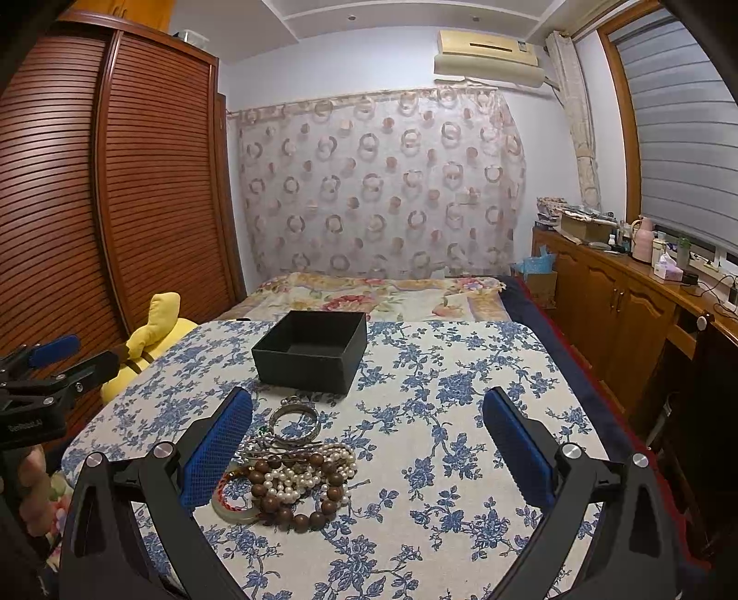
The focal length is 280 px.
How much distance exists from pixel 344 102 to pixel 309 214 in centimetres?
97.1

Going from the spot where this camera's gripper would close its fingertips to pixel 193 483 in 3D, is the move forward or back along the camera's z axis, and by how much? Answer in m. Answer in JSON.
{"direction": "back", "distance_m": 0.068}

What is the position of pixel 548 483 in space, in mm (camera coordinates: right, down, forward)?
(49, 46, 55)

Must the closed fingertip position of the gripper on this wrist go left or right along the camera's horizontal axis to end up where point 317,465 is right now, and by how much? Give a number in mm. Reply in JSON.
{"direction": "left", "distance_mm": 47}

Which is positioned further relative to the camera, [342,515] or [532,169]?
[532,169]

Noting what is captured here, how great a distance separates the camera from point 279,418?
0.309 m

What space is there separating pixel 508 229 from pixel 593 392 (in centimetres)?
168.4

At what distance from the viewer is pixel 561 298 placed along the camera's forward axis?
1578 mm

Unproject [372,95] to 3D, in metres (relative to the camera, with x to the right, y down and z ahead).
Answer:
(0.036, -1.656, 1.723)

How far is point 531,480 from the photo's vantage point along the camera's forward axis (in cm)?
6.3

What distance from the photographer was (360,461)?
0.250 m

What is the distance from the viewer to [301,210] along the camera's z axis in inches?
84.89

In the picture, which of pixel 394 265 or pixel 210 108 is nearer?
pixel 210 108

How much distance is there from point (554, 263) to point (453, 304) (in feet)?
3.426

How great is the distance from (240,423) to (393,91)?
7.747ft

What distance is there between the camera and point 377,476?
23.2 cm

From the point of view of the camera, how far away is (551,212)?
172.0cm

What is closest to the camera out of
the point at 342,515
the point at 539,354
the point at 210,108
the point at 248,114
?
the point at 342,515

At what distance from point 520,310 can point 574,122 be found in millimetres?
1669

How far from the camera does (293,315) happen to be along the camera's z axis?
456 millimetres

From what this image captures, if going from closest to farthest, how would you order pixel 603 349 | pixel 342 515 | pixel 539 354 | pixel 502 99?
pixel 342 515 → pixel 539 354 → pixel 603 349 → pixel 502 99

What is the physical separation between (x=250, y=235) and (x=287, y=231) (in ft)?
1.192

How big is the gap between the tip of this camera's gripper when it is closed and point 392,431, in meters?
0.182

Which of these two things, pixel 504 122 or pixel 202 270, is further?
pixel 504 122

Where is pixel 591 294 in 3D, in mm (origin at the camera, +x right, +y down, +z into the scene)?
(1252, -94, 1226)

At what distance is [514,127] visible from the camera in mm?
1648

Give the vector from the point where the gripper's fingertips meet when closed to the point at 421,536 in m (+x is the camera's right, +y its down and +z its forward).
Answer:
(0.042, 0.141, 0.041)
